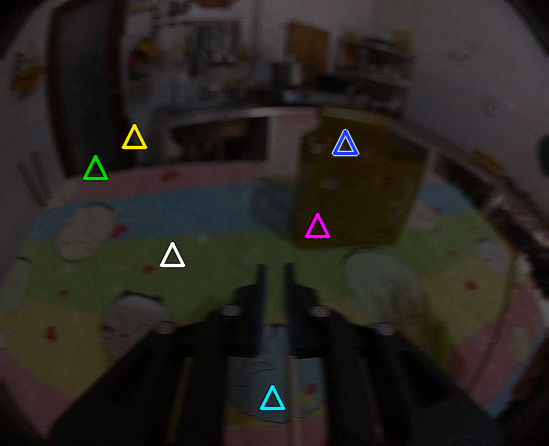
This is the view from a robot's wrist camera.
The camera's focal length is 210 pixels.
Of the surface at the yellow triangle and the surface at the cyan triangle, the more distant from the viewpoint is the surface at the yellow triangle.
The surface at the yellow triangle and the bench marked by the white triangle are 140.9 cm apart.
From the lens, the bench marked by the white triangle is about 24.3 cm away.
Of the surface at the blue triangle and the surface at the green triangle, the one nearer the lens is the surface at the blue triangle.
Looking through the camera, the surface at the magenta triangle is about 24.9 cm away.
